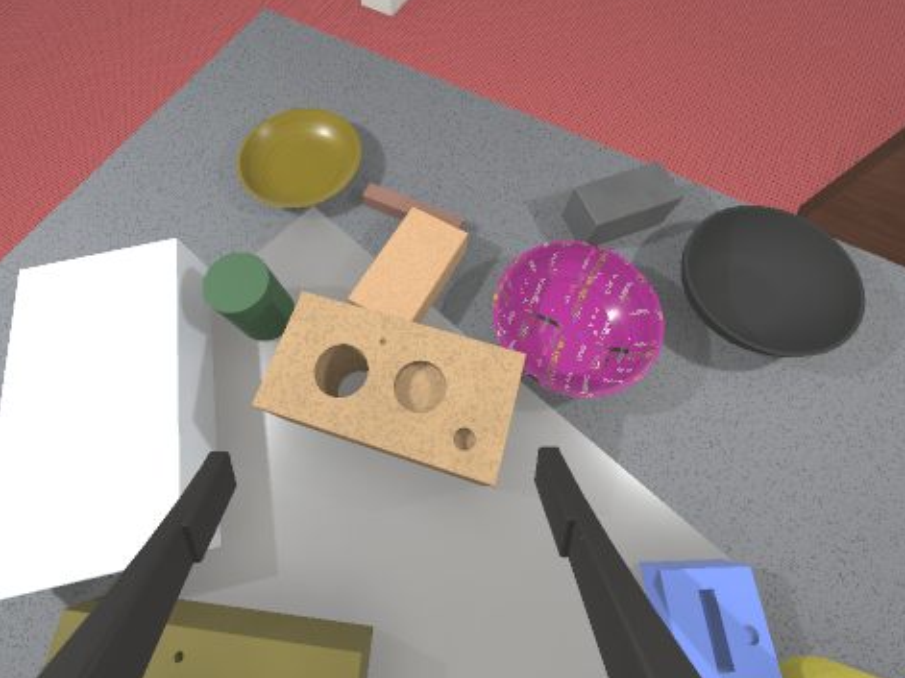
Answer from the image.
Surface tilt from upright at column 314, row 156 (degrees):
90
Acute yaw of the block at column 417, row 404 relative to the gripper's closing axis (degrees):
18
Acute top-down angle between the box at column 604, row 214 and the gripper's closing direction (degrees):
18
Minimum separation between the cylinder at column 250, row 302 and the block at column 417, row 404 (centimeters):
3.0
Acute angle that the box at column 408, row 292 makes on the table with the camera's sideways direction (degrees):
60
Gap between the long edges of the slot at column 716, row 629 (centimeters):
1.0
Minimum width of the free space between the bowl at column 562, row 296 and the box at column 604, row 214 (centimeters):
1.9
